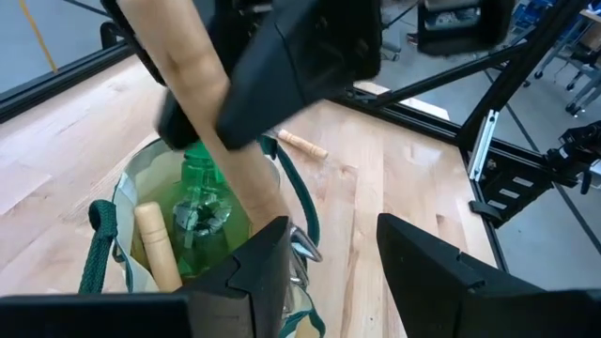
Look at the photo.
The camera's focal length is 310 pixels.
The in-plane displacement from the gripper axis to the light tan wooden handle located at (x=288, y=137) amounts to 0.036m to the left and 0.069m down.
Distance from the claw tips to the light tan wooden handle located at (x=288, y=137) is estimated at 0.429m.
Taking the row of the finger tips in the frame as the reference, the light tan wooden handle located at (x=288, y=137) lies above it.
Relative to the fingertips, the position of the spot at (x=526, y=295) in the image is lower.
